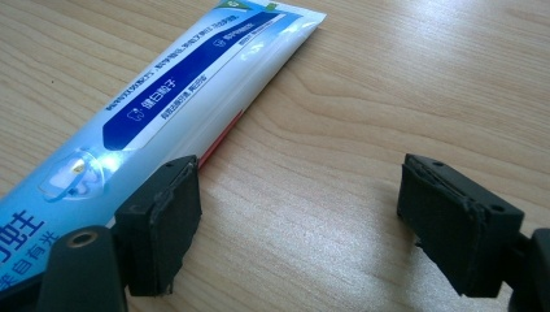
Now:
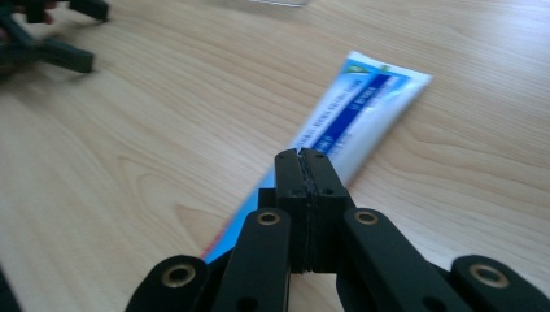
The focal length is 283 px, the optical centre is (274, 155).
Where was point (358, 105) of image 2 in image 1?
[226, 42]
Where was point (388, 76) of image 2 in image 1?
[274, 14]
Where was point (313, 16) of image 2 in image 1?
out of view
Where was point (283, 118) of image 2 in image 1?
[136, 72]
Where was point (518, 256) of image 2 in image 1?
hidden
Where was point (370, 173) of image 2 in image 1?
[247, 137]
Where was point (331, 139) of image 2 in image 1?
[174, 83]
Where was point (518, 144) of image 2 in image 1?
[425, 93]
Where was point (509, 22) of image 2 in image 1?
out of view
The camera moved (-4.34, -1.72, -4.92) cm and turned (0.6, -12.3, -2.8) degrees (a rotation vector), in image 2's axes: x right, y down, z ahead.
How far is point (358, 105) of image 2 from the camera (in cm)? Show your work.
Match in image 1: (226, 42)
Lens distortion: small
Without the rotation = (226, 42) rotated by (-0.6, 12.3, 2.8) degrees = (293, 46)
Parallax in x = 293 - 358 = -65 px
Pixels from centre = 293 - 274 = 19 px
Depth = (focal length * move right - pixels from centre * move ahead) / parallax = (283 * (-4.34) - 19 * (-4.92)) / (-65) = (-1228.22 - (-93.48)) / (-65) = -1134.74 / (-65) = 17.5 cm
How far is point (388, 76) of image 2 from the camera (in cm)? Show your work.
Match in image 1: (274, 14)
Lens distortion: small
Without the rotation = (274, 14) rotated by (-0.6, 12.3, 2.8) degrees = (343, 16)
Parallax in y = 16 - 76 = -60 px
Pixels from centre = 16 - 155 = -139 px
Depth = (focal length * move down - pixels from centre * move ahead) / parallax = (283 * (-1.72) - (-139) * (-4.92)) / (-60) = (-486.76 - 683.88) / (-60) = -1170.64 / (-60) = 19.5 cm
